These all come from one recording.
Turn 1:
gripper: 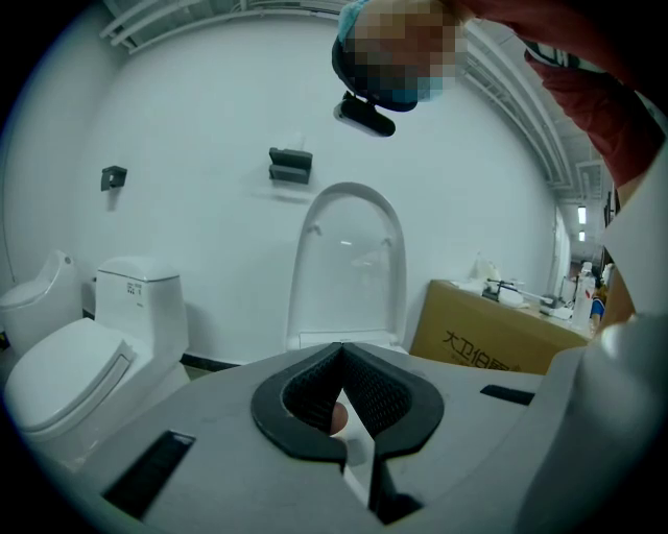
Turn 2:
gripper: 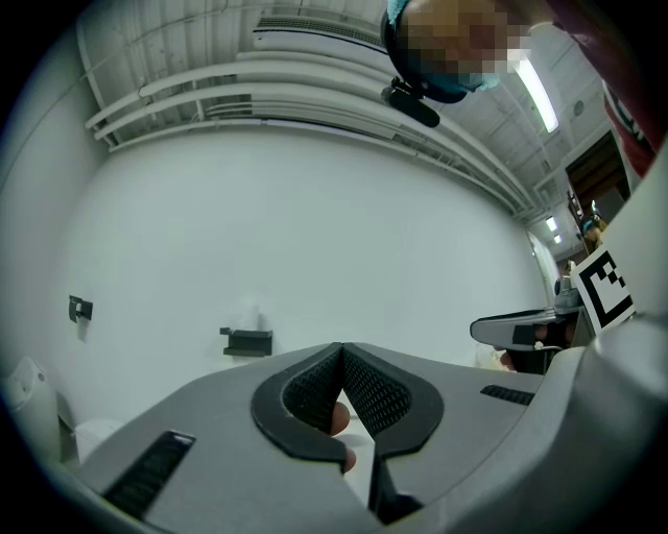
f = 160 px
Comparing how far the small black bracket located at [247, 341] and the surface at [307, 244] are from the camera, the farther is the surface at [307, 244].
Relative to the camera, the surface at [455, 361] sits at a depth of 651 mm.
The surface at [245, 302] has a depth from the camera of 472 mm.
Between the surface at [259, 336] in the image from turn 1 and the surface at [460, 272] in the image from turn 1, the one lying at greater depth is the surface at [460, 272] in the image from turn 1.
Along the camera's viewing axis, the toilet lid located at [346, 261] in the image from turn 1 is 478 mm out.
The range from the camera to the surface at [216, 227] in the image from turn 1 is 560 mm.
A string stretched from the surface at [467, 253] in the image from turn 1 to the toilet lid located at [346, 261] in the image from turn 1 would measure 883 mm.
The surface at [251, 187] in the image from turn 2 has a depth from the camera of 722 mm.
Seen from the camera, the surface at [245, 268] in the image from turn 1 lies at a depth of 616 mm.
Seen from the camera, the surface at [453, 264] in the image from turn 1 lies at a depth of 822 mm.
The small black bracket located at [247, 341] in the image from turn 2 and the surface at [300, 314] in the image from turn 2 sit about 214 mm from each other.
